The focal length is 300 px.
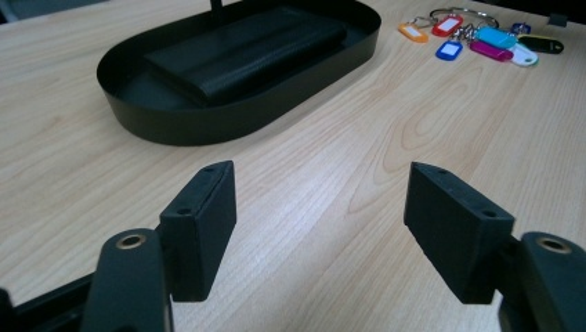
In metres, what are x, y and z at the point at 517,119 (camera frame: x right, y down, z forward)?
(0.188, -0.039, 0.249)

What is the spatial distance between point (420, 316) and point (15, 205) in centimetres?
23.0

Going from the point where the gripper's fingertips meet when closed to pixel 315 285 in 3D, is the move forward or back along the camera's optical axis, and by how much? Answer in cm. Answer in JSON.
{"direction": "forward", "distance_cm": 3.5}

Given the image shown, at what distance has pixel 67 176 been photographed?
191 millimetres

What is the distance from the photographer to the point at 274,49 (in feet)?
0.906

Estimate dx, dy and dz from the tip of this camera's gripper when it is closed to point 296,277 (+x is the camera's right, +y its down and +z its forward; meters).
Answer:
(-0.008, 0.049, 0.038)

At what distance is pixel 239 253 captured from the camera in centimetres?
15.9

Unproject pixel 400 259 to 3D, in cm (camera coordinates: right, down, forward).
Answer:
(5.7, 5.0, 15.9)

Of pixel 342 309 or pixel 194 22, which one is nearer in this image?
pixel 342 309

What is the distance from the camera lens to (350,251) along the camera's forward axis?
16.2 centimetres

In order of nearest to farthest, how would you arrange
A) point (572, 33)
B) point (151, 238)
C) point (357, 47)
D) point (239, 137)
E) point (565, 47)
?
point (151, 238) → point (239, 137) → point (357, 47) → point (565, 47) → point (572, 33)

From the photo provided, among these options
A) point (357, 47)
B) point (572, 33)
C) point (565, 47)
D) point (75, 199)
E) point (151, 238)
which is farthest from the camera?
point (572, 33)

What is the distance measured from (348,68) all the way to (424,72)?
8.1cm

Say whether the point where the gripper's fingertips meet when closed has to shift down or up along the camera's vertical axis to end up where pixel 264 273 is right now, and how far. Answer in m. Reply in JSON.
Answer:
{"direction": "down", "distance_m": 0.047}

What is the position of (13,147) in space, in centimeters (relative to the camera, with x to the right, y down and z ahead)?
(-19.6, -1.3, 20.8)

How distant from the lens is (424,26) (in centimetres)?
38.9

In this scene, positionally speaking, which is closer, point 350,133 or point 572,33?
point 350,133

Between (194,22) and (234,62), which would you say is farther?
(194,22)

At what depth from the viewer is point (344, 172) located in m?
0.203

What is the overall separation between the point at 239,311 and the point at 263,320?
12mm

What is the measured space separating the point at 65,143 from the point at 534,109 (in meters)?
0.378

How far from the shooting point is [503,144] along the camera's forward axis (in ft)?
0.743

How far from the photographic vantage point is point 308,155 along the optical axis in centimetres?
21.4

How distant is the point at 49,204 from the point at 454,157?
0.870 feet

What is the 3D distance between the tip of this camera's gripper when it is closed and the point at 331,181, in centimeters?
8.5

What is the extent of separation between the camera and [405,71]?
30.4cm

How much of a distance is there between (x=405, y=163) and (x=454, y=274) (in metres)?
0.142
